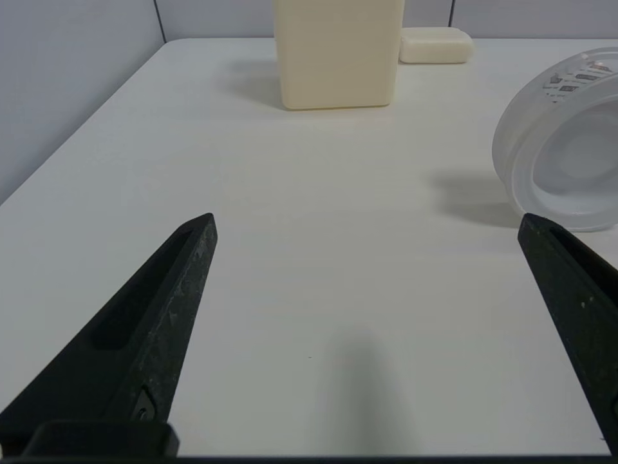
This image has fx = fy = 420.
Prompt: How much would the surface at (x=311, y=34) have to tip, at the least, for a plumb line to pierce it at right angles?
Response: 88°

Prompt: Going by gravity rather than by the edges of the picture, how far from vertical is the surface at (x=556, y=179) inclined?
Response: 4°

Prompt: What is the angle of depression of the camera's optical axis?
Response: 42°

